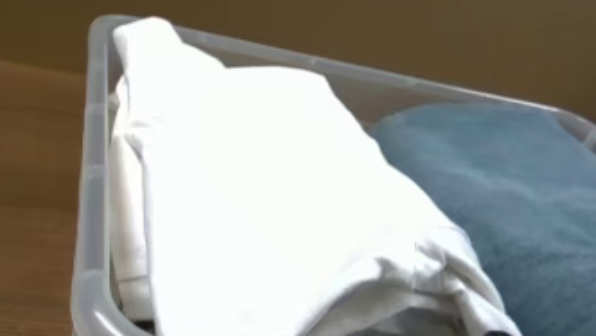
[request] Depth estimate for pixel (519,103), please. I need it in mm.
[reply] 474 mm
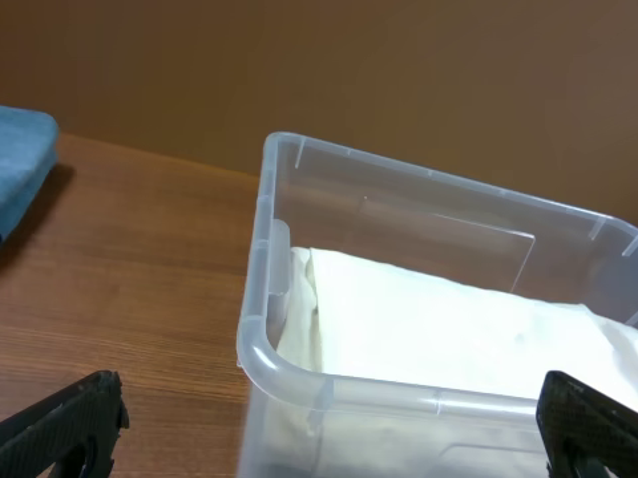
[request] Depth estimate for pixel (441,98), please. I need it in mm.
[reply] 562 mm
